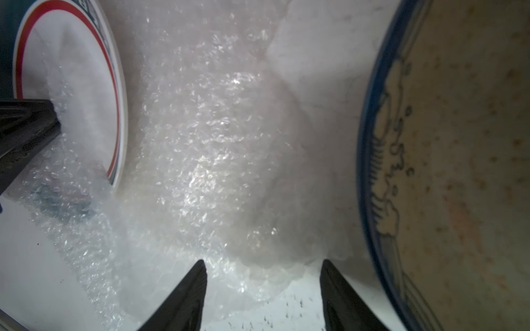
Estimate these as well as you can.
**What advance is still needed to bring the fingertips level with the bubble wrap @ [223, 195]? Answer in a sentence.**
The axial distance from the jaws to the bubble wrap @ [223, 195] is 3.5cm.

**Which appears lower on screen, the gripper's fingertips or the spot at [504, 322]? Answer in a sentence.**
The spot at [504, 322] is lower in the picture.

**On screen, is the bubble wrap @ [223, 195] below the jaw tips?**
No.

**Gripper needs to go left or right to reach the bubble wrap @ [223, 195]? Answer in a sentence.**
Relative to the end effector, the bubble wrap @ [223, 195] falls on the left.

